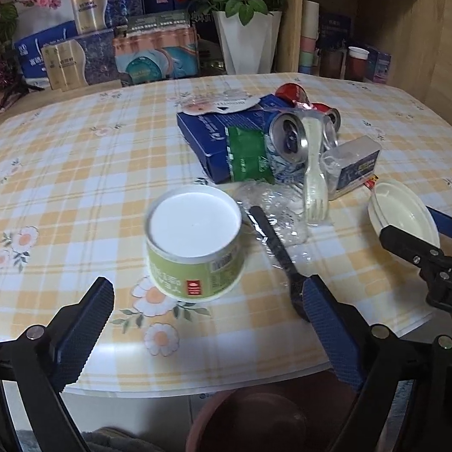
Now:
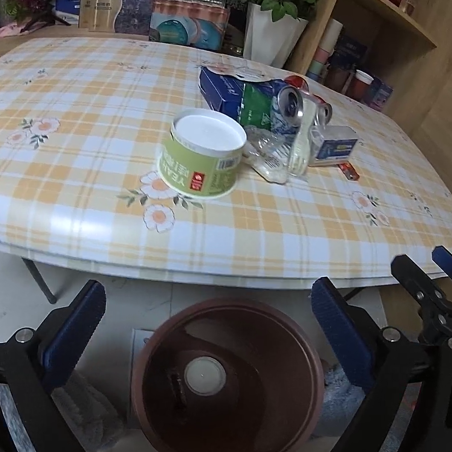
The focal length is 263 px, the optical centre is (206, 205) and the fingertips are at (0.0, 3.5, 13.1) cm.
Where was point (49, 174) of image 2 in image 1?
[38, 304]
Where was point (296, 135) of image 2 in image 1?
[305, 172]
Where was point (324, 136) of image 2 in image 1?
[340, 161]
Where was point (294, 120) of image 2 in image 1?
[298, 155]
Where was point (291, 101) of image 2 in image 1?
[289, 131]
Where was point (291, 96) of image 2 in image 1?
[287, 124]
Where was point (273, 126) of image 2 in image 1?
[275, 172]
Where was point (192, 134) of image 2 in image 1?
[172, 235]
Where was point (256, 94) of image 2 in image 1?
[245, 135]
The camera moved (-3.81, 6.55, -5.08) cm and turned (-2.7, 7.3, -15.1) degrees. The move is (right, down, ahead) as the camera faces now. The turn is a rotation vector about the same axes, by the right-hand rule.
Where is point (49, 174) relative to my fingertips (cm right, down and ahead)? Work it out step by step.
Match in image 1: (38, 304)
Lens distortion: too large to triangulate
Depth ≈ 22.1 cm
Right of the camera ≈ -15.2 cm
Down from the camera ≈ -3.1 cm
From the fingertips = (right, down, depth) − fingertips = (-15.2, -3.1, 22.1) − (0.0, 3.5, 13.1) = (-15.2, -6.6, 9.0) cm
Between the fingers? no
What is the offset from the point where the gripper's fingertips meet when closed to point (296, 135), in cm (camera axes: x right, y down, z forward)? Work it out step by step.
Match in image 1: (305, 172)
Lens distortion: too large to triangulate
Depth ≈ 31.3 cm
Right of the camera ≈ 11.5 cm
Down from the camera ≈ -9.0 cm
From the fingertips = (right, down, depth) − fingertips = (11.5, -9.0, 31.3) − (0.0, 3.5, 13.1) = (11.5, -12.5, 18.2) cm
Between the fingers? no
